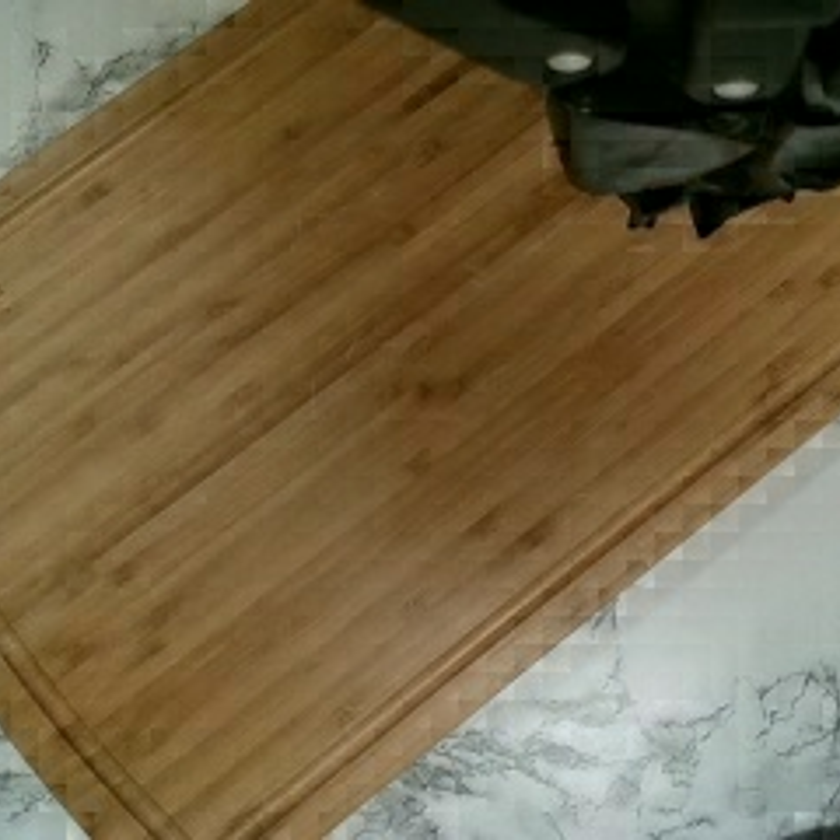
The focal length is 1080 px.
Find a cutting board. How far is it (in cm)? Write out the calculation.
Position in the image: (397, 456)
Endpoints: (154, 70), (589, 613)
Size in pixels = sqrt((589 - 154)^2 + (613 - 70)^2) = 696 px
True size: about 29.1 cm
Distance from the camera = focal length * true size / size in pixels = 1080 * 29.1 / 696 = 45.2 cm
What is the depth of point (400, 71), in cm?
45.9
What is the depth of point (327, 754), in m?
0.405
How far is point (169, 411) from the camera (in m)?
0.431
